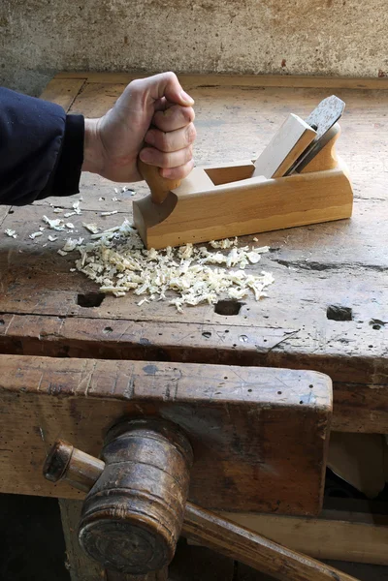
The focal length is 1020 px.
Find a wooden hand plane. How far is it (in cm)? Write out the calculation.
Position in the image: (253, 189)
Endpoints: (137, 228), (340, 160)
Size in the image = sqrt((340 - 137)^2 + (228 - 160)^2) = 214 px
Physical size: about 22.5 cm
Depth = focal length * physical size / size in the image = 1020 * 22.5 / 214 = 107.2 cm
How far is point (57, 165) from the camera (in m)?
1.09
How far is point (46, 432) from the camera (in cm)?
90.2
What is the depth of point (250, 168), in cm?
111.0
